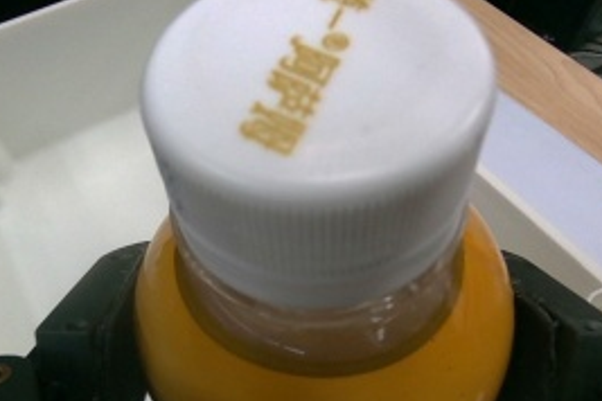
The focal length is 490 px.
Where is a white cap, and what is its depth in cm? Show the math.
Location: (319, 88)
Opposite edges: (154, 149), (479, 149)
Span in pixels = 479 − 154 = 325 px
Physical span ≈ 3.3 cm
Depth = focal length × physical span / span in pixels = 490 × 3.3 / 325 = 5.0 cm
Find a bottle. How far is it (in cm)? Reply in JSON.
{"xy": [325, 314], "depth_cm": 6.0}
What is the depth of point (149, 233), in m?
0.284
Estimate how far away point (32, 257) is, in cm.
27.6
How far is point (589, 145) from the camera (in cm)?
32.9
